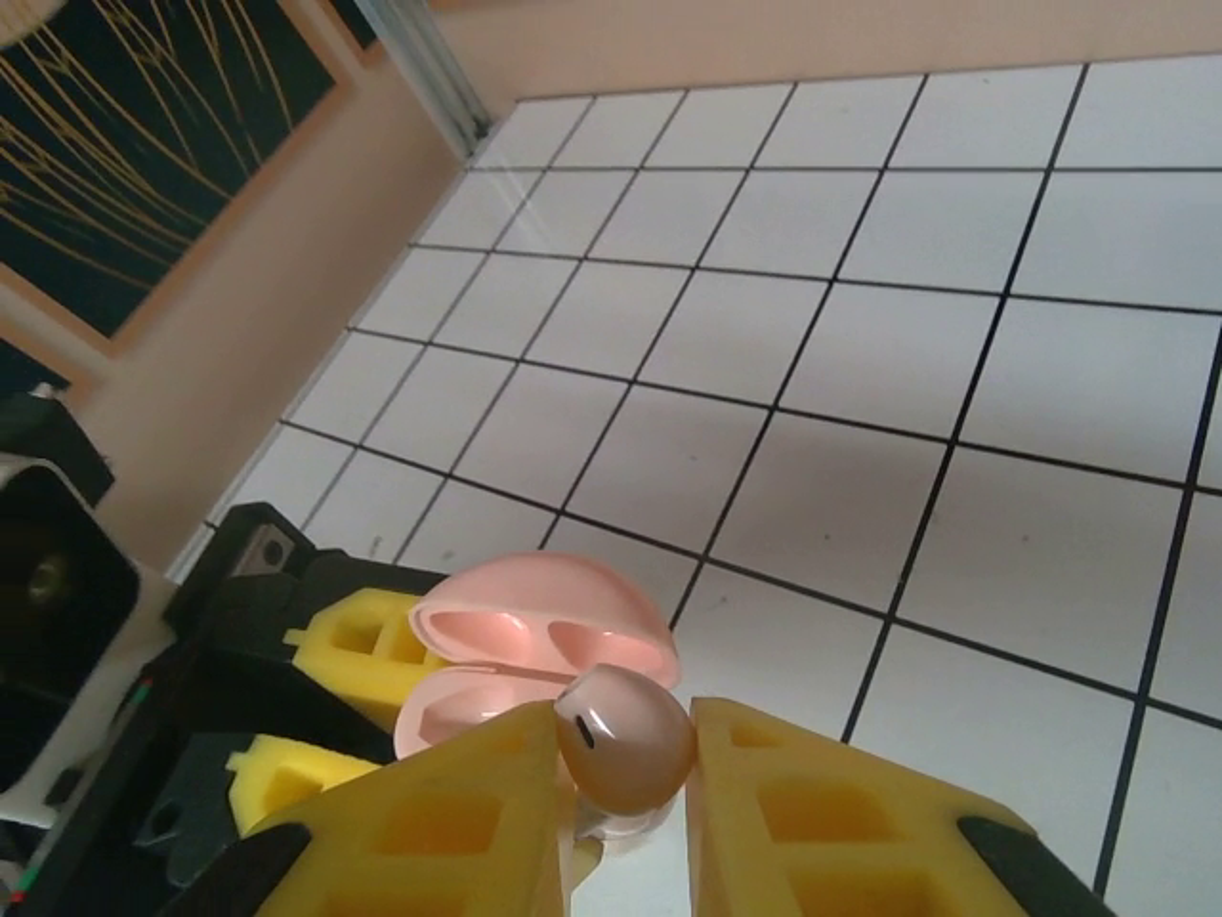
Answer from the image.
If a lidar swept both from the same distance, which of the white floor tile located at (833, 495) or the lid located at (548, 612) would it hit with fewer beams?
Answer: the lid
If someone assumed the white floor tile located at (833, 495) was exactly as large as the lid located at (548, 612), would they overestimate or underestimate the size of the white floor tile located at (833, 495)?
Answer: underestimate
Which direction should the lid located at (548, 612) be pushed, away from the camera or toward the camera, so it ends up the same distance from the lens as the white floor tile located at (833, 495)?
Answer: away from the camera
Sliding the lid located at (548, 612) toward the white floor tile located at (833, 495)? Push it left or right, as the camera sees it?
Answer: right
